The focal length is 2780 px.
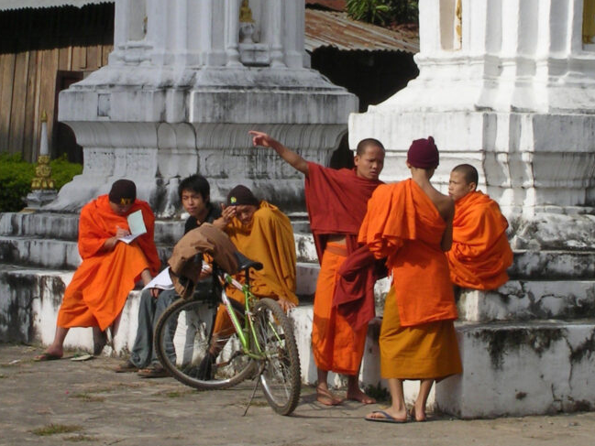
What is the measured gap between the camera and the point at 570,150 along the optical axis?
1585cm

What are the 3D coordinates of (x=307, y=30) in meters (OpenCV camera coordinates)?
(0.11, -2.16, 31.14)

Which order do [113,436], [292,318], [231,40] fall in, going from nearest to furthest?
1. [113,436]
2. [292,318]
3. [231,40]

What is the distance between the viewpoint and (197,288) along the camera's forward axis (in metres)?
16.0

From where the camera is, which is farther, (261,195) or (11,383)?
(261,195)

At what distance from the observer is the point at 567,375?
47.4 feet

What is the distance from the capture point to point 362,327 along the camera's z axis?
14.4 meters

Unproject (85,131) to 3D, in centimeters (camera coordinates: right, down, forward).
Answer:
(-155, -67, 2039)

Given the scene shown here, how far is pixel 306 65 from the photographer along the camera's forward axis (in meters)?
20.7

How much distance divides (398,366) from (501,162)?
257 cm

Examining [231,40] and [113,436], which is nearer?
[113,436]

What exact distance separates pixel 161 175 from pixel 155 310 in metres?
3.34

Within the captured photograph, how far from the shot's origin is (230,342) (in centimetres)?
1619

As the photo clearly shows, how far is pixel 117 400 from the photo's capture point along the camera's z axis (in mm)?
14872

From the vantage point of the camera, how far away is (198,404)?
1473 cm

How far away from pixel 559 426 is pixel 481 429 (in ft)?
1.48

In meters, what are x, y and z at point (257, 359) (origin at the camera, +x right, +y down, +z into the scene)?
(-0.21, 0.71, 14.43)

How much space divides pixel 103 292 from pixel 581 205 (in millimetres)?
3143

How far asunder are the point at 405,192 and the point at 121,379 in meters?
3.03

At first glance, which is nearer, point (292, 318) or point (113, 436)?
point (113, 436)

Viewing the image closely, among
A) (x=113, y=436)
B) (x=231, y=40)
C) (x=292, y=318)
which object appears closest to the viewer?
(x=113, y=436)

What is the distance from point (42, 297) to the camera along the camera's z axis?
1850 cm

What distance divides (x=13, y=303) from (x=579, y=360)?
5537 millimetres
